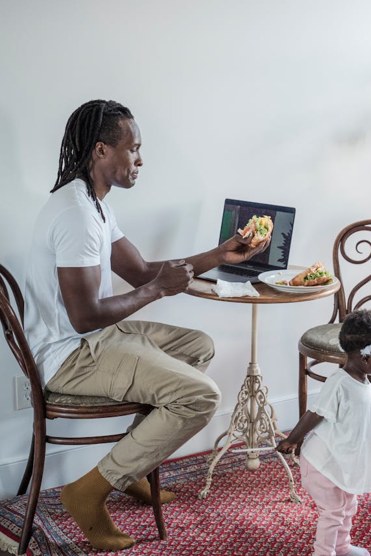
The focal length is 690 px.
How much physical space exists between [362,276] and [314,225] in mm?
379

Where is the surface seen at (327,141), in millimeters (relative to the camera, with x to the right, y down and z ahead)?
(628, -604, 3049)

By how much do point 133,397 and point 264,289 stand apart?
0.59 meters

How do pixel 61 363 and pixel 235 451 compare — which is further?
pixel 235 451

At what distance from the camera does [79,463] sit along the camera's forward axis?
105 inches

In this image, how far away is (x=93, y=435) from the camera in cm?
268

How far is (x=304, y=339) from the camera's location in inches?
106

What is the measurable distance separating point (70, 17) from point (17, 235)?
0.77 meters

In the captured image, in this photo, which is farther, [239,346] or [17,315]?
[239,346]

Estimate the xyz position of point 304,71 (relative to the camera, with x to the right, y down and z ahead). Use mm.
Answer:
(506, -877, 2923)

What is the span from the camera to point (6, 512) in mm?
2417

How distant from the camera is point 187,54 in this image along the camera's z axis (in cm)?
264

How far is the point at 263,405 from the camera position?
2607 mm

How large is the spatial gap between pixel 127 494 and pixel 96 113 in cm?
134

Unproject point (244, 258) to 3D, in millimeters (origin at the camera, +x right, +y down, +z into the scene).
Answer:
(211, -69, 2464)

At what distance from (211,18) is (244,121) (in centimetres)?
42

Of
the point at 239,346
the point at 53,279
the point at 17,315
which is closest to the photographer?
the point at 53,279

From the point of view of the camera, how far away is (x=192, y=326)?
285 cm

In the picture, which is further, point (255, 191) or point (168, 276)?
point (255, 191)

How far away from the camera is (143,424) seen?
6.84 ft

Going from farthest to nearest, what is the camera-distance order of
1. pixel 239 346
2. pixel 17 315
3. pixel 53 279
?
pixel 239 346, pixel 17 315, pixel 53 279

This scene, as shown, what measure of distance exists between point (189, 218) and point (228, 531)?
1174 millimetres

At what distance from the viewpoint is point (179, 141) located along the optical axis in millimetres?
2686
